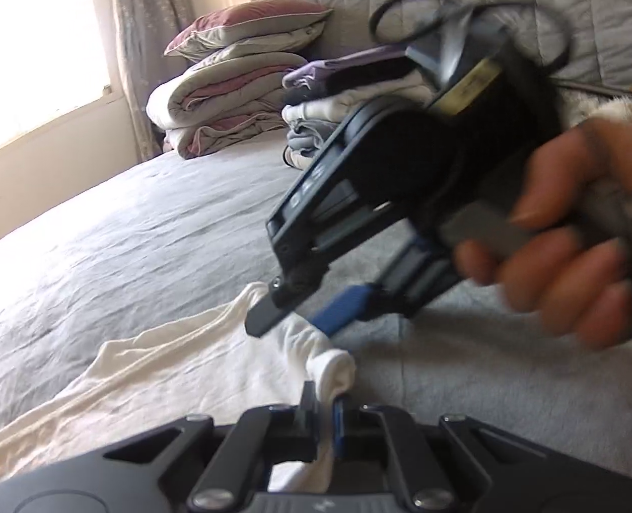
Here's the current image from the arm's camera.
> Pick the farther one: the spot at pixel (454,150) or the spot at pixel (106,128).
The spot at pixel (106,128) is deeper.
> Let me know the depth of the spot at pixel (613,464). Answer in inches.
It's roughly 4.1 in from the lens.
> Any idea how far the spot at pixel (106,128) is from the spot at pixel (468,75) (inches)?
104.3 in
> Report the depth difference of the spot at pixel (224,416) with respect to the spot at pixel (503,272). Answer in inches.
About 1.7 in further away.
